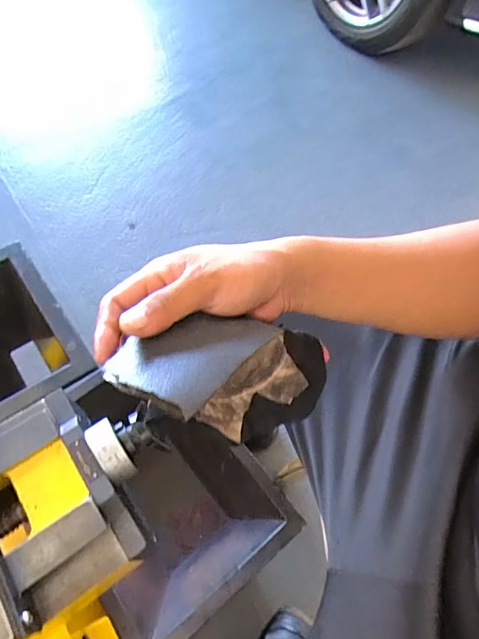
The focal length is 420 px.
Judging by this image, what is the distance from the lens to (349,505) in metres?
0.398

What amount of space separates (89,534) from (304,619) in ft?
1.890

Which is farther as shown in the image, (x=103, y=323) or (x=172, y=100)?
(x=172, y=100)

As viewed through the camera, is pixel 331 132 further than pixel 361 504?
Yes

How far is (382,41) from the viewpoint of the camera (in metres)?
1.518

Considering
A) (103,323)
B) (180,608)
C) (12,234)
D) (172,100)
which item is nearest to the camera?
(103,323)

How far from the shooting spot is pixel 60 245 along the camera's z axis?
4.128 feet

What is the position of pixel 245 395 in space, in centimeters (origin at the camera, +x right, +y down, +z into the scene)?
(0.5, 6.0, 33.2)

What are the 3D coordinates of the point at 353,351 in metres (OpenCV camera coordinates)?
(0.119, 0.034, 0.442)

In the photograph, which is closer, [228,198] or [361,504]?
[361,504]

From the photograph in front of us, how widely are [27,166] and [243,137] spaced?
2.430ft

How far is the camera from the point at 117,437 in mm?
341

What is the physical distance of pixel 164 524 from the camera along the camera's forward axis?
0.860m

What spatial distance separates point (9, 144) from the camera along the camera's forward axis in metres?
1.563

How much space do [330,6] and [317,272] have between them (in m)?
1.933

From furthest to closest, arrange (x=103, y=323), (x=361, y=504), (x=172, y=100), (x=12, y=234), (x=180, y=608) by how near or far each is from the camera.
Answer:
(x=172, y=100) → (x=12, y=234) → (x=180, y=608) → (x=361, y=504) → (x=103, y=323)

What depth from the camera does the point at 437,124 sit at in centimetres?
143.0

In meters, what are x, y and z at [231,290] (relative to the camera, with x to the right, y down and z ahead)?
(-0.005, -0.020, 0.288)

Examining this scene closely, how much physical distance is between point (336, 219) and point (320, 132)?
0.981ft

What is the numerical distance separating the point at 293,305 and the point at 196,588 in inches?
25.29

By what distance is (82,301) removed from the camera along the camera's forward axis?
45.36 inches

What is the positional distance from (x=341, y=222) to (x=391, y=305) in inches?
49.59

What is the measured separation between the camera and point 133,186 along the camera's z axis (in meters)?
1.383
